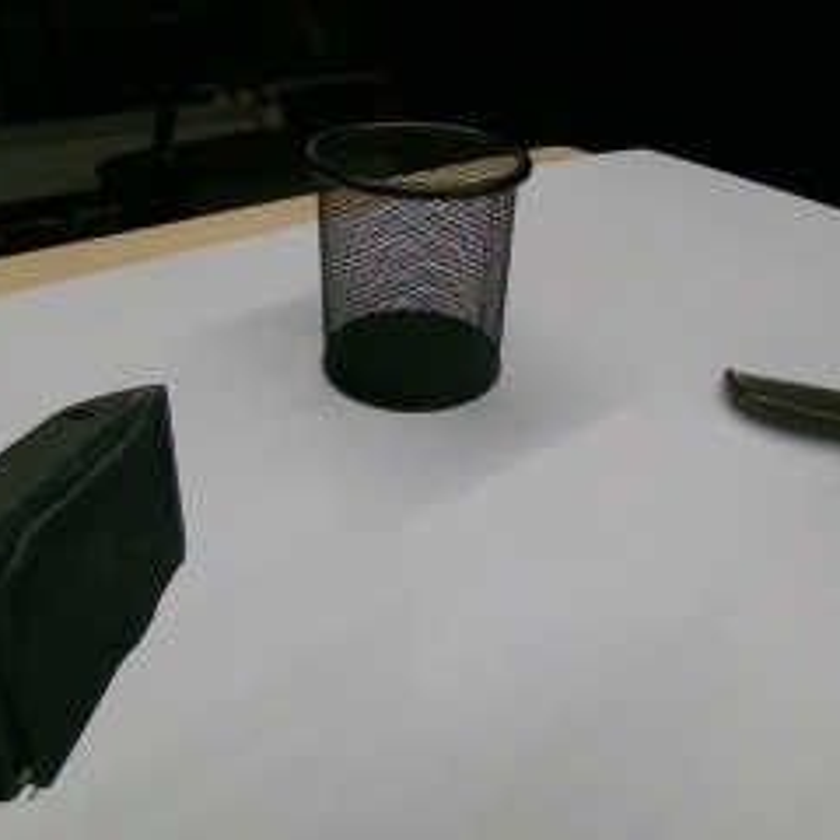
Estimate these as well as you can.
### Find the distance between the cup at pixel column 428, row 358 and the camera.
31.6 centimetres

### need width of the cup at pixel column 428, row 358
7.4 centimetres

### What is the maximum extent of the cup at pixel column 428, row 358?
12.9 centimetres

